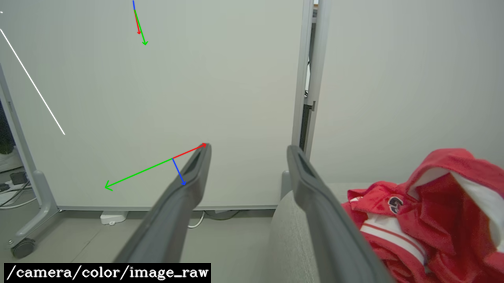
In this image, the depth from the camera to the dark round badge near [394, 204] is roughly 0.243 m.
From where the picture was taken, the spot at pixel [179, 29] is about 0.552 m away.
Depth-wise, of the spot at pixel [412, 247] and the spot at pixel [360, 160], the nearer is the spot at pixel [412, 247].
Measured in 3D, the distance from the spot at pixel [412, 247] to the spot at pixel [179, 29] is 0.682 m.
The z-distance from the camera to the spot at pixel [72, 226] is 0.758 m.
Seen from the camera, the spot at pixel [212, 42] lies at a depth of 0.569 m.
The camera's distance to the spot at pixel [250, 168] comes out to 0.723 m.
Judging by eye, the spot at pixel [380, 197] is 0.260 m from the camera.
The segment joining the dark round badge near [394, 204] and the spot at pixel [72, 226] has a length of 1.084 m.
